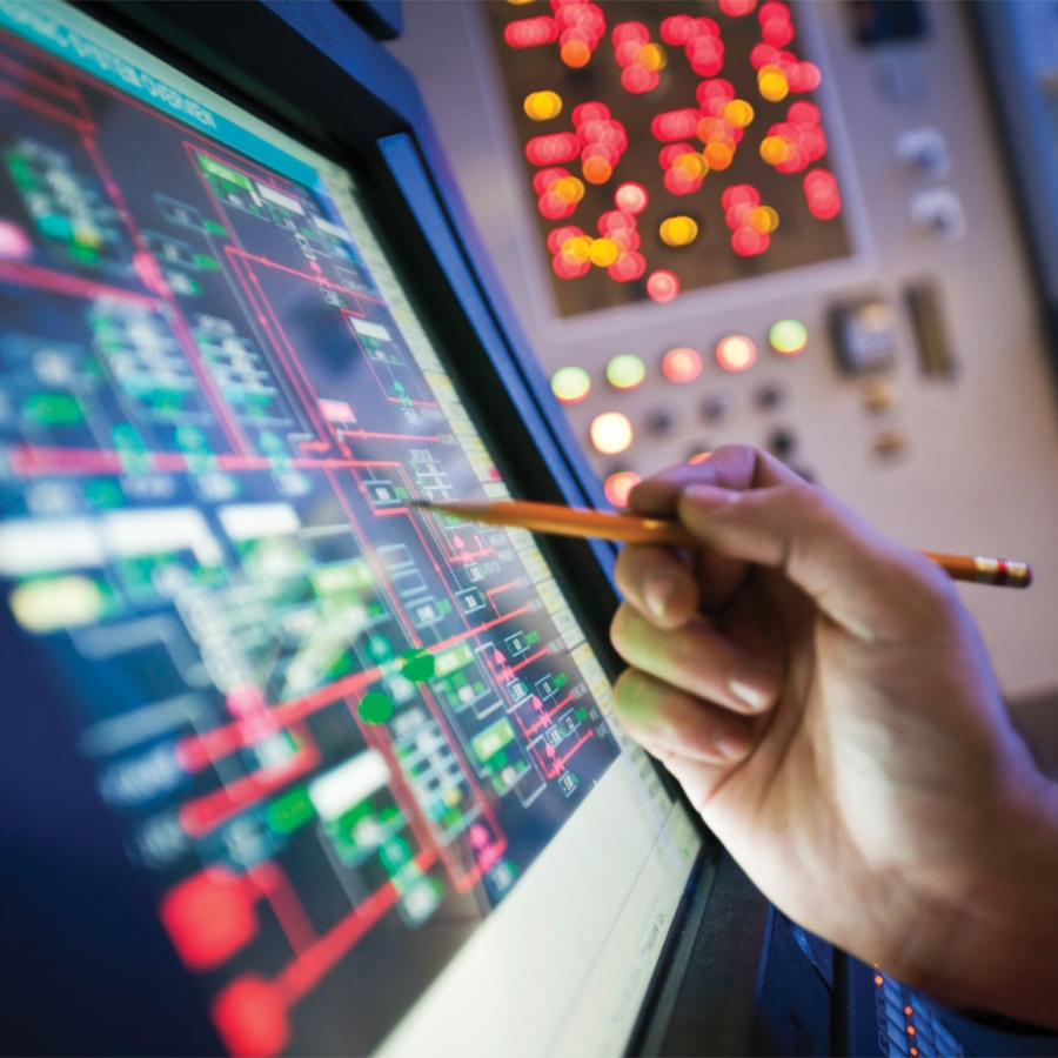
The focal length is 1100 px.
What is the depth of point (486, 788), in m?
0.285
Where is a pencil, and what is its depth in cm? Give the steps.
Position in the image: (676, 533)
Edges: (413, 504), (1029, 575)
Size in the image = sqrt((1029 - 413)^2 + (575 - 504)^2) = 620 px
True size ≈ 17.0 cm
Depth = focal length * true size / size in the image = 1100 * 17.0 / 620 = 30.2 cm
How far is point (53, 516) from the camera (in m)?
0.212
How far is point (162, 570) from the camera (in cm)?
22.8
